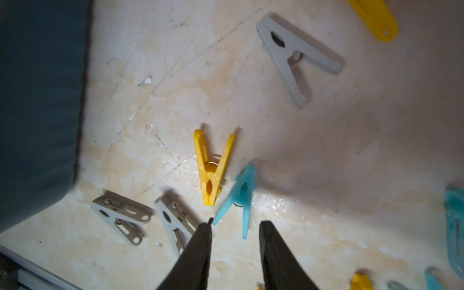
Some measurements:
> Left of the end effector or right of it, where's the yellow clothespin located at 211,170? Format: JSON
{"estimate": "left"}
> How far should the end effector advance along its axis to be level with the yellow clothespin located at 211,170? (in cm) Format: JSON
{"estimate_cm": 3.9}
